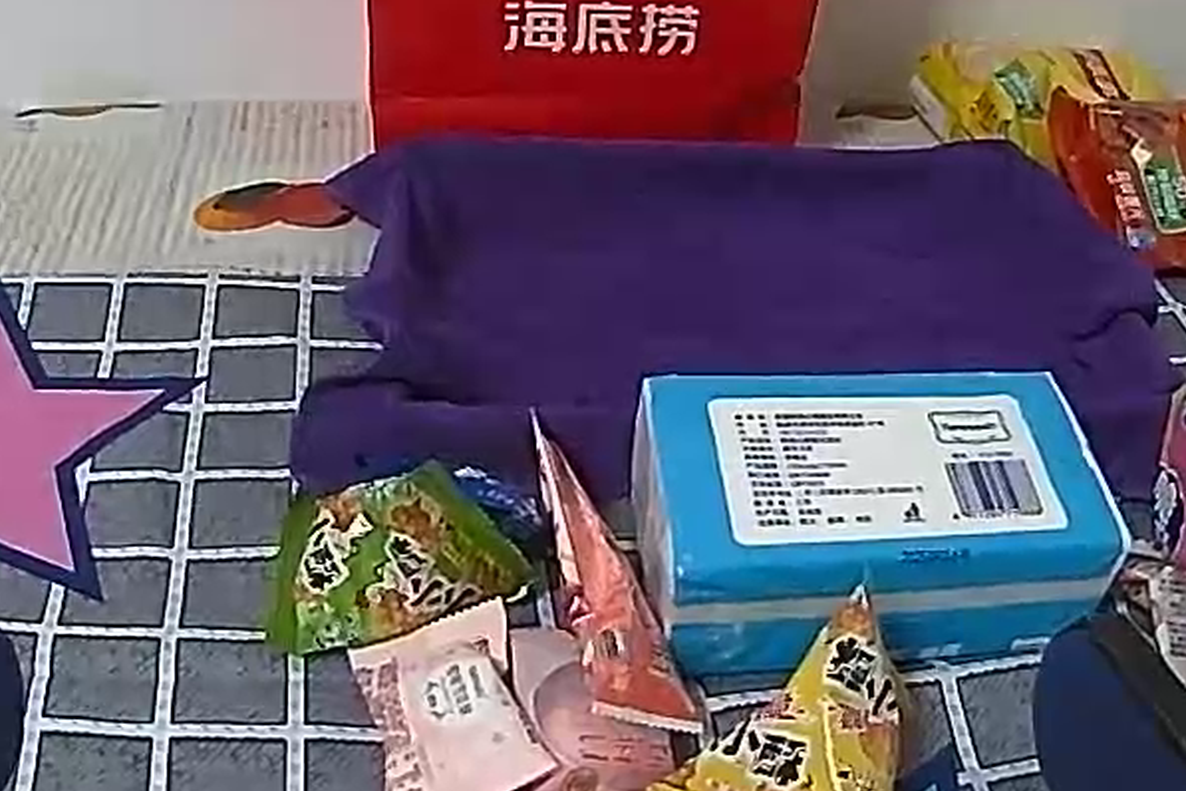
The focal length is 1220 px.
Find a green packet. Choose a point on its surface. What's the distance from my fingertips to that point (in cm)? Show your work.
Where the fingertips would meet: pixel (526, 589), depth ≈ 13.1 cm
Green packet: pixel (394, 553), depth ≈ 37.0 cm
Forward = object depth - fingertip depth = 37.0 - 13.1 = 23.9 cm
Right of the fingertips ≈ -4.1 cm
Down from the fingertips ≈ 5.2 cm
Distance = √(forward² + right² + down²) = √(23.9² + (-4.1)² + 5.2²) = 24.8 cm
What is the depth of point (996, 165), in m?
0.60
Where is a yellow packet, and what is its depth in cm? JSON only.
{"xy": [801, 762], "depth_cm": 30.4}
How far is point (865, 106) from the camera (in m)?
0.74
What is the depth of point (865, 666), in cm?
31.6
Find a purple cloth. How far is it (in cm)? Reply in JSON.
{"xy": [732, 275], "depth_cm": 56.5}
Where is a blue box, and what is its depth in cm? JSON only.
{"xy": [871, 513], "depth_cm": 36.4}
